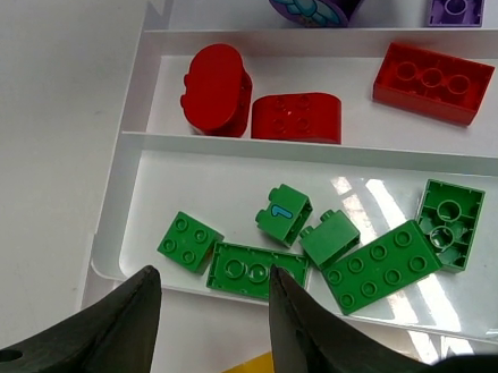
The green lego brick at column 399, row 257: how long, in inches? Approximately 2.5 inches.
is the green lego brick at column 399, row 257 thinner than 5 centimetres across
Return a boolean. True
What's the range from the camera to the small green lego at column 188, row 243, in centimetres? Roughly 29.8 centimetres.
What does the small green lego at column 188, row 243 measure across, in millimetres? I'd say 34 millimetres.
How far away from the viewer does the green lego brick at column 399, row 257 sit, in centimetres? 25.2 centimetres.
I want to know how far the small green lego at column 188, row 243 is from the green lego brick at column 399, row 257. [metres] About 0.133 metres apart.
